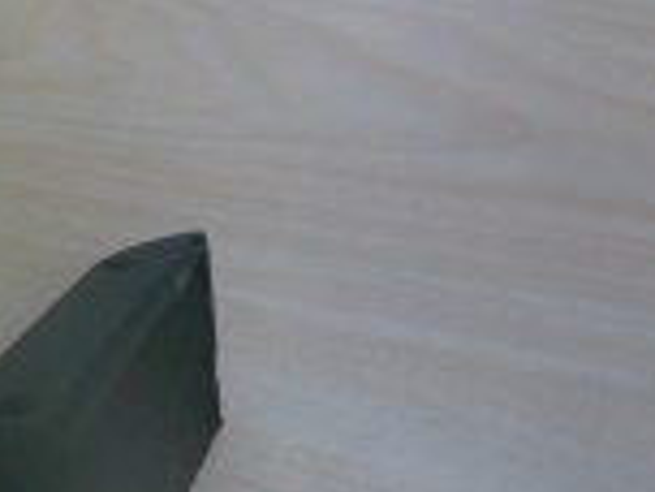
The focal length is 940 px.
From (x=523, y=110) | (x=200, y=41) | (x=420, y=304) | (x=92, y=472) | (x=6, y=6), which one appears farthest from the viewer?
(x=6, y=6)

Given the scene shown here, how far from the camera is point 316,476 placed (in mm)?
152

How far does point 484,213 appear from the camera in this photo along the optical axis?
0.174m

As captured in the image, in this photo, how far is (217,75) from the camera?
212mm

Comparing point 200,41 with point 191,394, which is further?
point 200,41

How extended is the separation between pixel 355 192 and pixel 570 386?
0.193 ft

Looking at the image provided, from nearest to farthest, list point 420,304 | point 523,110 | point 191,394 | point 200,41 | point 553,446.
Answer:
point 191,394 < point 553,446 < point 420,304 < point 523,110 < point 200,41

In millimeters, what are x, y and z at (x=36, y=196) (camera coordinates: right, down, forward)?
(-59, -10, 203)

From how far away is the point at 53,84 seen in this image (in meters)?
0.224

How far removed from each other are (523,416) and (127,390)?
0.085m

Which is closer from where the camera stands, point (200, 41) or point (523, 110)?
point (523, 110)

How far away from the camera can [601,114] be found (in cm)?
18.1

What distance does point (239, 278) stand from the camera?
178 mm

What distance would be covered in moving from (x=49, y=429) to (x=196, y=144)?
13.6 centimetres

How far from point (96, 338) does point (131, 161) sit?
4.94 inches

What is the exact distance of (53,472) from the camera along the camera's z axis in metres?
0.070

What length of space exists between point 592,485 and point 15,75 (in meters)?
0.162

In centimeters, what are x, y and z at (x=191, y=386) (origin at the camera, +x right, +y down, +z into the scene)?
(-1.3, 1.4, 9.9)

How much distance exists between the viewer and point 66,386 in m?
0.074

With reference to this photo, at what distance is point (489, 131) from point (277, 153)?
4.3 centimetres

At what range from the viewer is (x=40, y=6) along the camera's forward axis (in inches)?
9.51

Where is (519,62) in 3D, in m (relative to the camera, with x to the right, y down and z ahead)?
(0.041, -0.039, 0.194)

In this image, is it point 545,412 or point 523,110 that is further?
point 523,110
